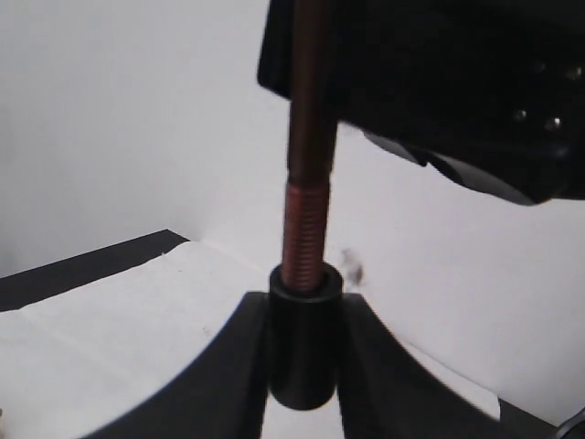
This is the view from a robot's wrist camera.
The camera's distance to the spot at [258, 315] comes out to 0.100 m.
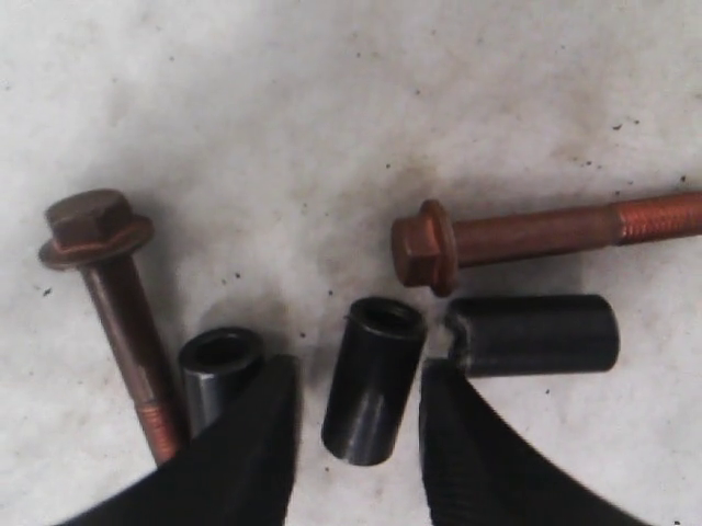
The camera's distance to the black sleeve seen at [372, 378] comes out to 0.116 m.
